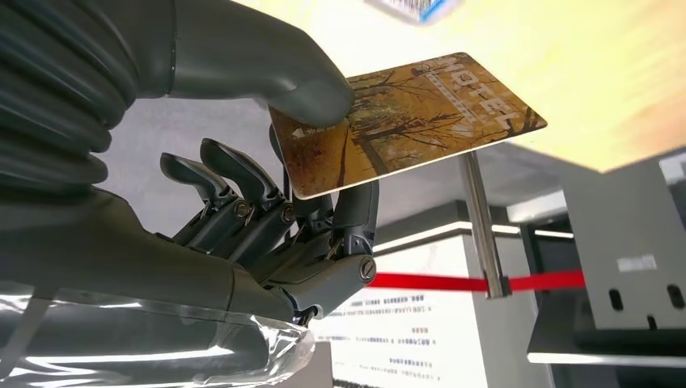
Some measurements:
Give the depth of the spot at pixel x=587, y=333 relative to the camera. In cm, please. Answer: 73.0
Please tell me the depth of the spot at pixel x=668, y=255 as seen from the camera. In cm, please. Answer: 69.5
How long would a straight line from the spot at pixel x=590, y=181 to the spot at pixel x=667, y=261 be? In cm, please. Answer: 22.3
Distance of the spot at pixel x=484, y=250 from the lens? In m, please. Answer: 1.178
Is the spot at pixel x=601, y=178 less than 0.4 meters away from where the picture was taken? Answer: nope
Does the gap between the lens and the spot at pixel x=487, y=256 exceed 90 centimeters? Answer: yep
